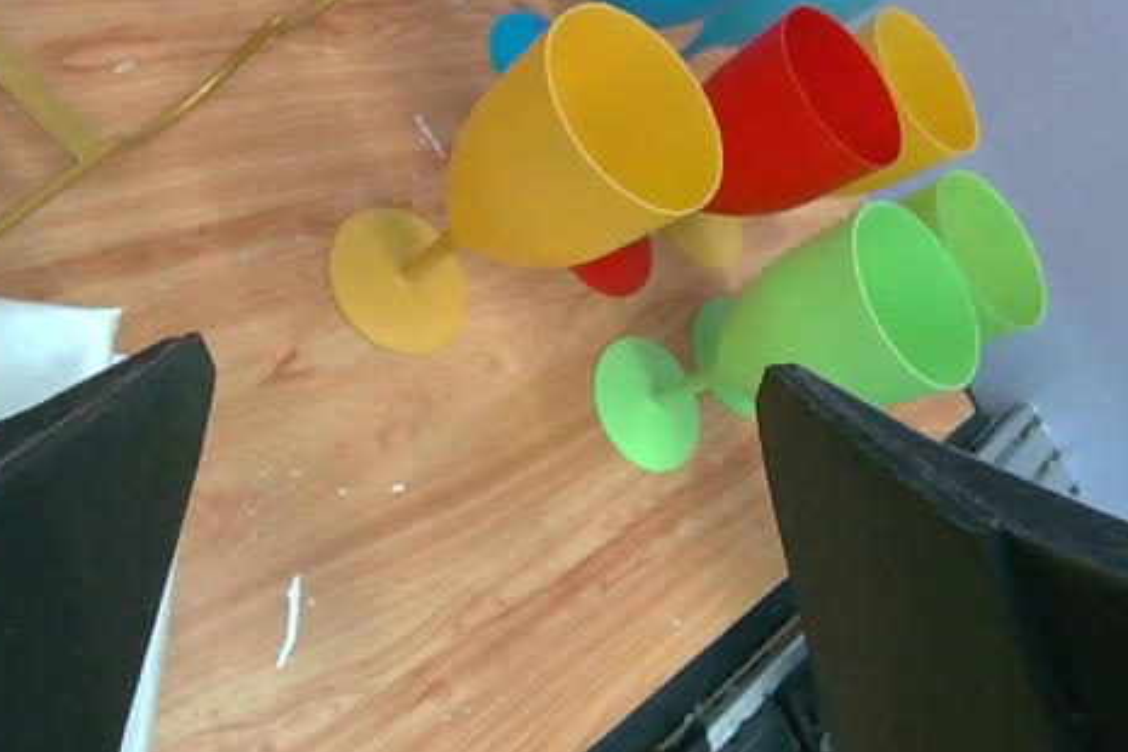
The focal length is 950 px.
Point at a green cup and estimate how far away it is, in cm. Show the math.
Position in the image: (981, 229)
Edge pixels: (941, 178), (1030, 326)
Apparent span = √((1030 − 941)² + (326 − 178)²) = 173 px
Real span ≈ 8.1 cm
Distance from the camera = focal length × real span ÷ apparent span = 950 × 8.1 ÷ 173 = 44.5 cm
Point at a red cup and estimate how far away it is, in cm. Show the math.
Position in the image: (801, 100)
Edge pixels: (748, 44), (820, 195)
Apparent span = √((820 − 748)² + (195 − 44)²) = 167 px
Real span ≈ 7.5 cm
Distance from the camera = focal length × real span ÷ apparent span = 950 × 7.5 ÷ 167 = 42.7 cm
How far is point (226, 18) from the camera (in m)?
0.454
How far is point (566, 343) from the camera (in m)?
0.496
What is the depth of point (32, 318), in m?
0.324
